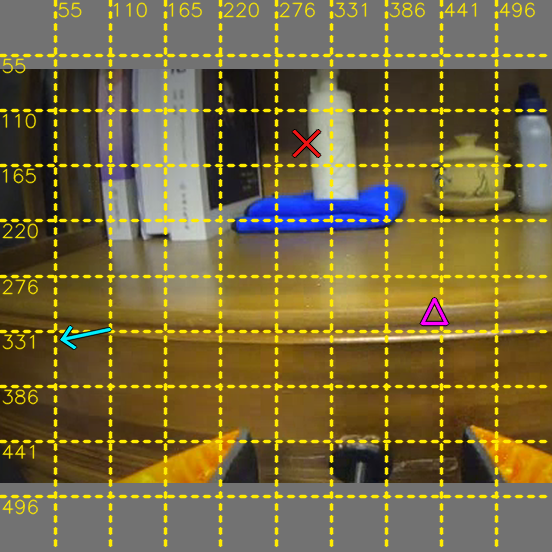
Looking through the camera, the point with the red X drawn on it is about 495 millimeters away.
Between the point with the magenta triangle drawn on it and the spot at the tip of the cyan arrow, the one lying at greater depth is the spot at the tip of the cyan arrow.
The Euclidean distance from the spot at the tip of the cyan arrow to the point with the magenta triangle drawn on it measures 173 millimeters.
